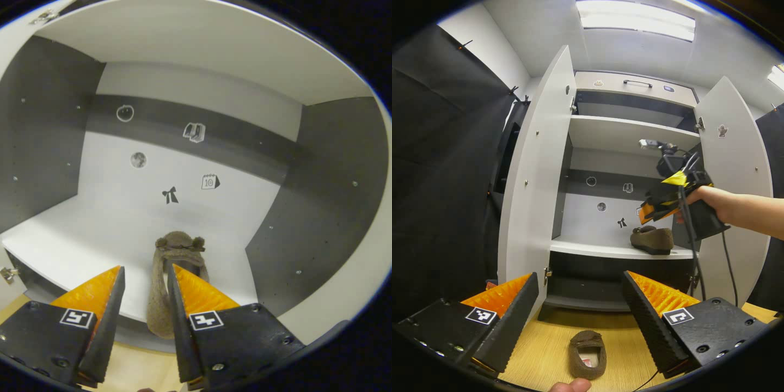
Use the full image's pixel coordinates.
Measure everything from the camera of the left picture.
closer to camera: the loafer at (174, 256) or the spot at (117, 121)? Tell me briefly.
Going with the loafer at (174, 256).

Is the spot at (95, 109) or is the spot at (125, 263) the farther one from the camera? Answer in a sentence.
The more distant is the spot at (95, 109).

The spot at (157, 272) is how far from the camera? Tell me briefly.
Estimated at 19.3 cm.

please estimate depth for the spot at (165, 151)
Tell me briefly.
37.3 cm, roughly.

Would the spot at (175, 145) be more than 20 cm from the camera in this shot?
Yep.

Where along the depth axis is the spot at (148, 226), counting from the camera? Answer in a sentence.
The spot at (148, 226) sits about 39.9 cm away.

